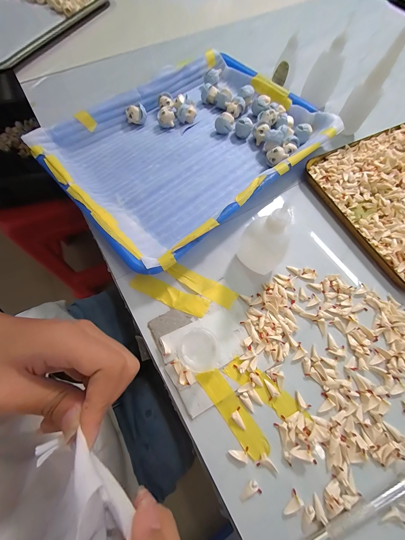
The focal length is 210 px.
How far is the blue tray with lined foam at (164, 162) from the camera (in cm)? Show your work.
Edge pixels: (132, 269), (328, 112)
Physical span ~ 33.4 cm
Apparent span = sqrt((328 - 132)**2 + (269 - 112)**2) = 251 px
Distance = focal length * physical span / apparent span = 210 * 33.4 / 251 = 27.9 cm
